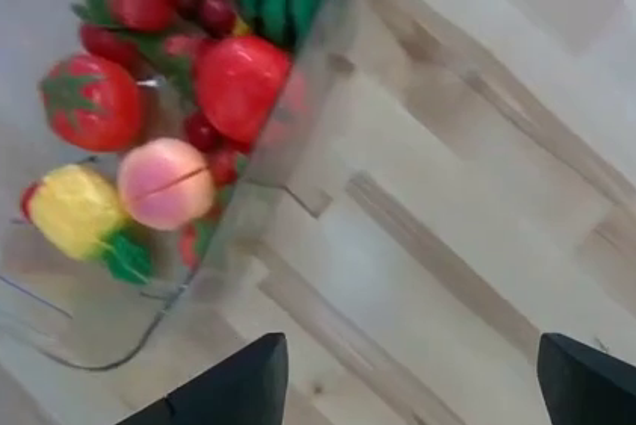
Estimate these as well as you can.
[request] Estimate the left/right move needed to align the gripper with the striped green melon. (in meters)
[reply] The lateral offset of the striped green melon from the gripper fingertips is 0.065 metres left.
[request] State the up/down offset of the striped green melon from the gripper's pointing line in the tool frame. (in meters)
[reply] Viewed through the wrist-mounted camera, the striped green melon is displaced vertically from the gripper's boresight by 0.086 metres up.
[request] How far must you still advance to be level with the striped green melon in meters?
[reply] For the fingertips to be even with the striped green melon, the arm must advance 0.193 metres.
